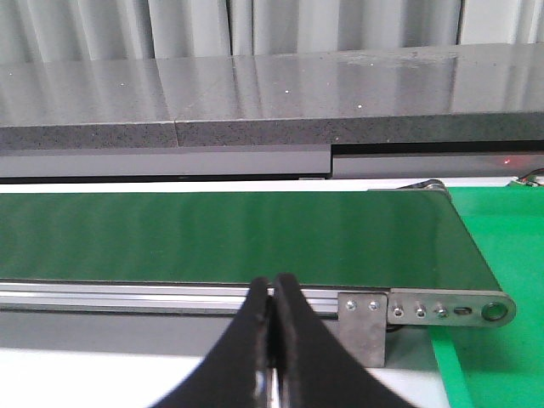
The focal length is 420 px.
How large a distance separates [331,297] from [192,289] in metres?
0.10

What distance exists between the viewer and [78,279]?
0.32m

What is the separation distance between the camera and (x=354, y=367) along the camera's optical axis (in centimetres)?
7.1

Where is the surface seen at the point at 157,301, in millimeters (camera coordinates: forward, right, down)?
(312, -83, 80)

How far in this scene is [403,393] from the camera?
29.7cm

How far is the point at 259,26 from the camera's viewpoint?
110.7cm

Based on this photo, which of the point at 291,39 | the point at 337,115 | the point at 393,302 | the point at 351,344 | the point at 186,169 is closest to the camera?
the point at 393,302

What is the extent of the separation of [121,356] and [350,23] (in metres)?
1.02

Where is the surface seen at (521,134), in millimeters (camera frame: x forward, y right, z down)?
(547, 327, -77)

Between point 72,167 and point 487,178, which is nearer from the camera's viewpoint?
point 487,178

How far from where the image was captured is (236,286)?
303mm

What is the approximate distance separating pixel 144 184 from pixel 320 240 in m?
0.39

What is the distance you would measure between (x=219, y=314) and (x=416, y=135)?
372 millimetres

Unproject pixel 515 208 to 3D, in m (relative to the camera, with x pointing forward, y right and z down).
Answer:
(0.484, 0.282, 0.017)

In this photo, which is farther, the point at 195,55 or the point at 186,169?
the point at 195,55

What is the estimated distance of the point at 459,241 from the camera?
1.100ft

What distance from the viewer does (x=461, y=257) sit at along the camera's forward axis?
31.6 centimetres

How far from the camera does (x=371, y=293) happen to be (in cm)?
28.9

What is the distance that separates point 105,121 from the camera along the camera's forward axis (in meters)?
0.61

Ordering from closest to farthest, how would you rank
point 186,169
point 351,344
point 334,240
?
point 351,344 → point 334,240 → point 186,169

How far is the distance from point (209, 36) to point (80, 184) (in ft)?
2.13

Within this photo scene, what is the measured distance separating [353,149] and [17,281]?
446 millimetres
